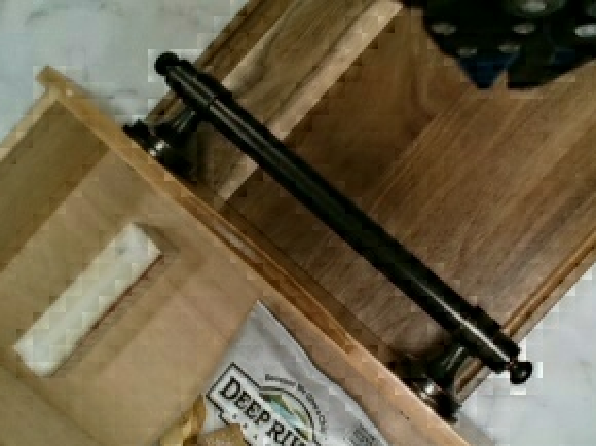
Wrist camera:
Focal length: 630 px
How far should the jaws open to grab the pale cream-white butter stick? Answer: I'd put it at 3.0cm.
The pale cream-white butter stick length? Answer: Best guess, 11.9cm.
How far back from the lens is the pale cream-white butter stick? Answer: Maybe 42.4cm.
